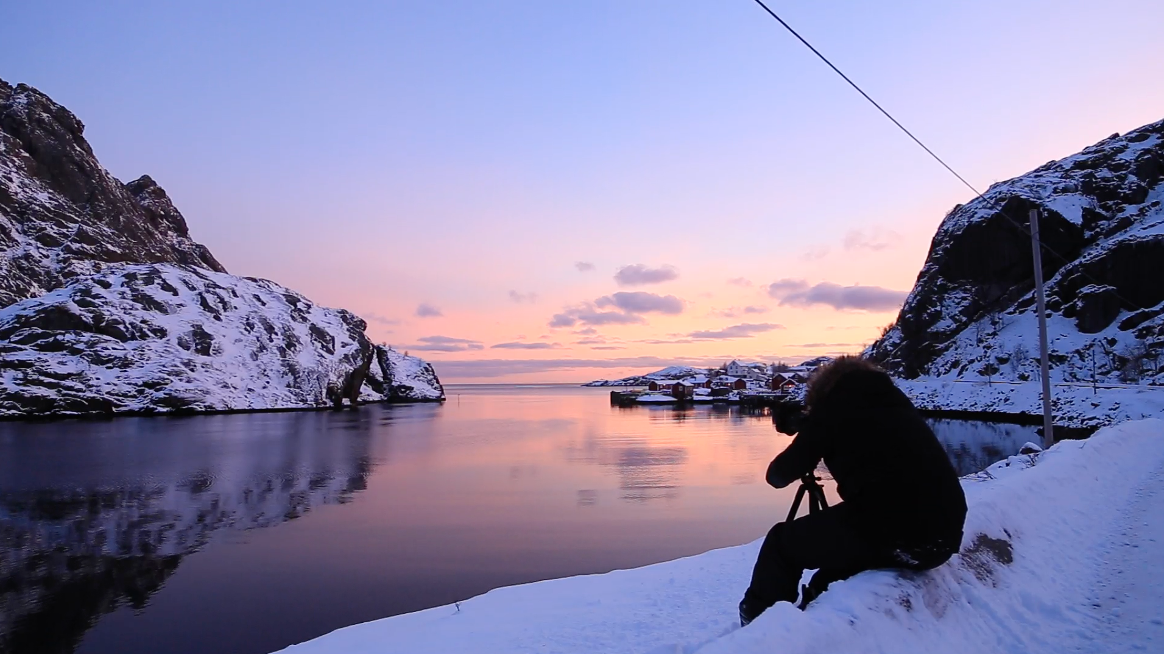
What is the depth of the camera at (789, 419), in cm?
438.3
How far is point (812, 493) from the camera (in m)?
4.457
